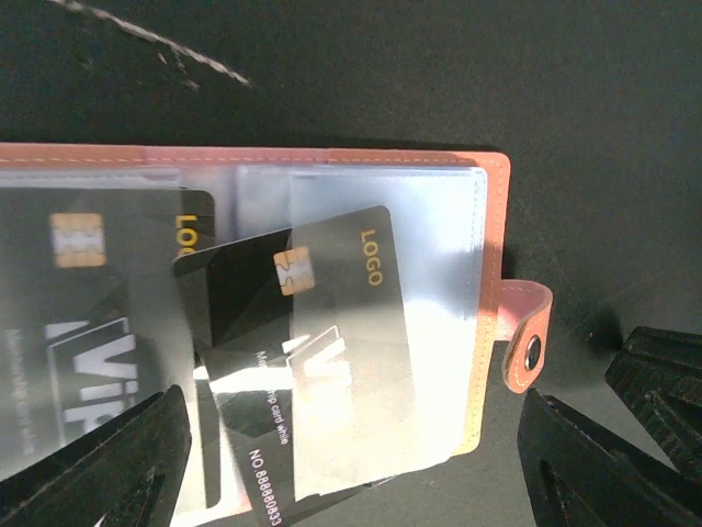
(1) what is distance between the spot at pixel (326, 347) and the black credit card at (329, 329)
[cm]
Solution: About 0.5 cm
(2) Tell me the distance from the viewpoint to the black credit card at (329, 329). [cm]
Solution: About 11.4 cm
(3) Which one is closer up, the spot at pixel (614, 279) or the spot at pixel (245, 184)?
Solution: The spot at pixel (245, 184)
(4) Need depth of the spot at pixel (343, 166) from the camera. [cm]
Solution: About 10.8 cm
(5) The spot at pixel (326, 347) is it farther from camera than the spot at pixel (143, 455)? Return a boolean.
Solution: True
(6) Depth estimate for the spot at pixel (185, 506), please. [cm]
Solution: About 11.9 cm
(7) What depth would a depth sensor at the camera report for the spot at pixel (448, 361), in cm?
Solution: About 13.2 cm
